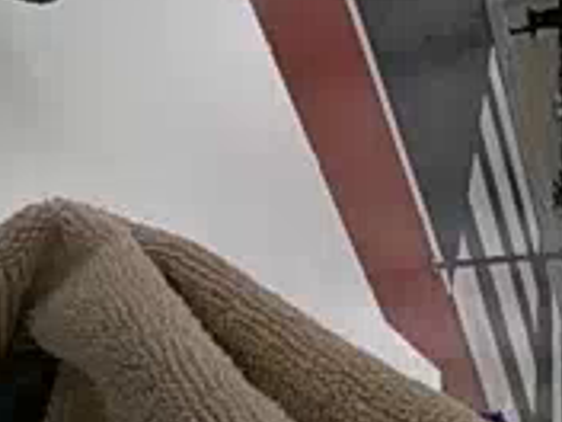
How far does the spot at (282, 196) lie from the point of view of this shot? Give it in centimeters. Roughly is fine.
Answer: 40
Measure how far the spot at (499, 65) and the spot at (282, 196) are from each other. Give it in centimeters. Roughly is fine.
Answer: 626
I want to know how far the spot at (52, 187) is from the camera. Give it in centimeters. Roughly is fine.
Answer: 25
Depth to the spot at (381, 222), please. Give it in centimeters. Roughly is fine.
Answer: 319
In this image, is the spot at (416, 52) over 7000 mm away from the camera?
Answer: no
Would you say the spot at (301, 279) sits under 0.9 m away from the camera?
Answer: yes
